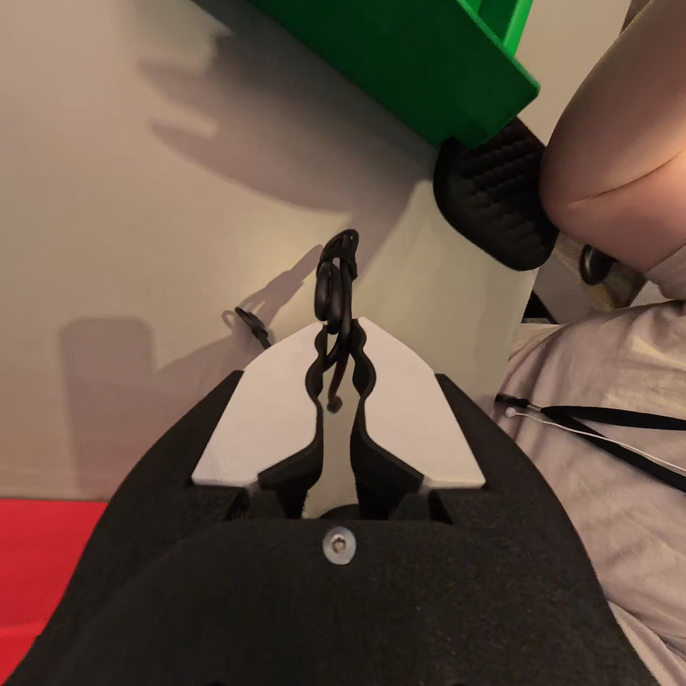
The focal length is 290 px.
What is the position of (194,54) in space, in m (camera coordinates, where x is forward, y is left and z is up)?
(0.193, 0.100, 0.194)

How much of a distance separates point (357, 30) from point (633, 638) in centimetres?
49.1

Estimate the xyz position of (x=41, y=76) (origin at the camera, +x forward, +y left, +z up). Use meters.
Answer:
(0.167, 0.174, 0.154)

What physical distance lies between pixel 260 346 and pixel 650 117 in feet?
1.073

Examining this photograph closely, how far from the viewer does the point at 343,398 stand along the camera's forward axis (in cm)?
27.3

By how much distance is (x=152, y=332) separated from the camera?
0.670ft

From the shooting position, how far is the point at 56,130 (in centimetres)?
17.2

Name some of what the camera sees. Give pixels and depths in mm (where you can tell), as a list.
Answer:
- bundled black usb-c cable (334,282)
- green bin (408,66): 203 mm
- pale table (148,222): 195 mm

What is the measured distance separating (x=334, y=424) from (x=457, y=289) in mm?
193

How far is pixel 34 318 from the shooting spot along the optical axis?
0.178 meters

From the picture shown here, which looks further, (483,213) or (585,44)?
(585,44)

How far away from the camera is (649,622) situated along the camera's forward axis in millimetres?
226

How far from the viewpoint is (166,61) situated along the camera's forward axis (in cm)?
18.8

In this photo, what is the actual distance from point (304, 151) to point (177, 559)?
262mm

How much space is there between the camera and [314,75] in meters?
0.225

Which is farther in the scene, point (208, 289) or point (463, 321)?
point (463, 321)

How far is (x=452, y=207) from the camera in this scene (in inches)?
10.99
